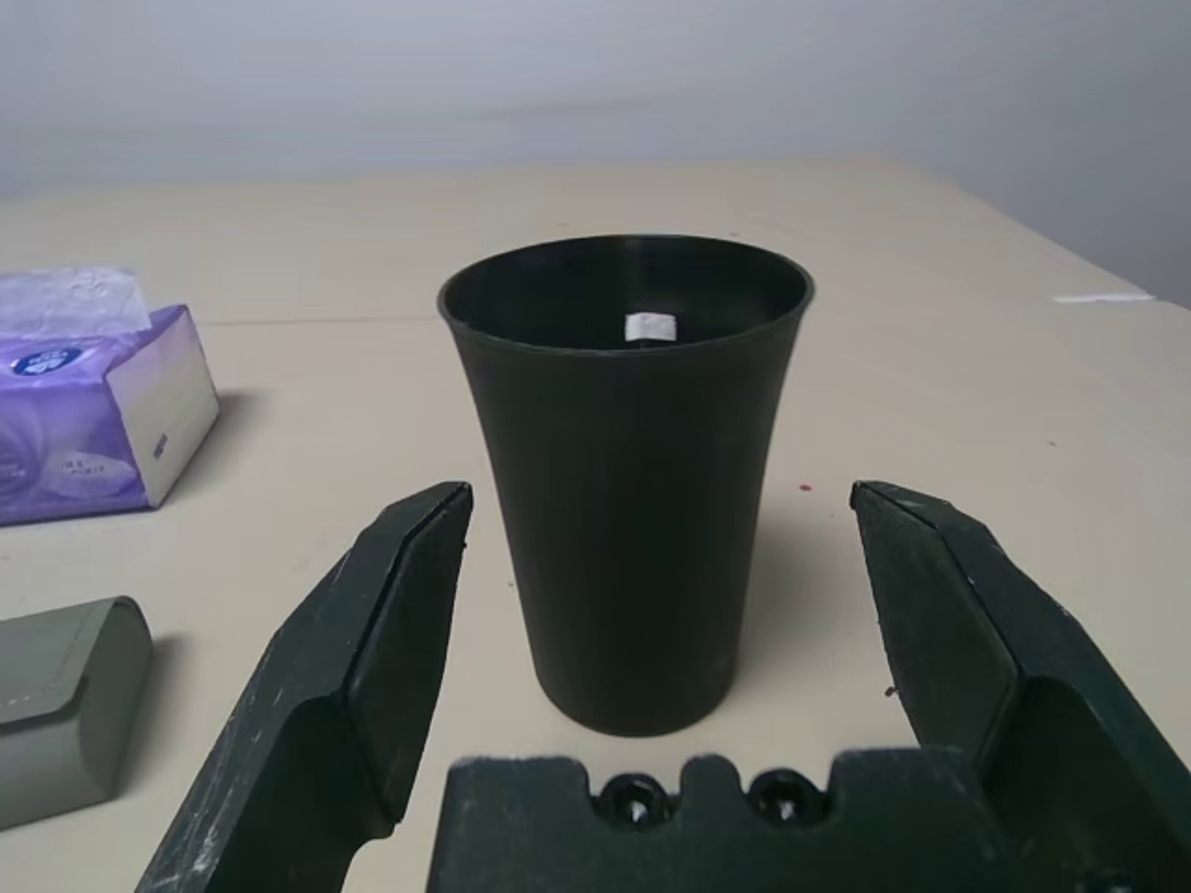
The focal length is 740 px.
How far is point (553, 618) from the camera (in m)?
0.184
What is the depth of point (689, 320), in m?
0.196
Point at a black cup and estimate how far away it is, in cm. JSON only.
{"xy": [631, 488], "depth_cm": 14.8}
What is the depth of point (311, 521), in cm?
29.4
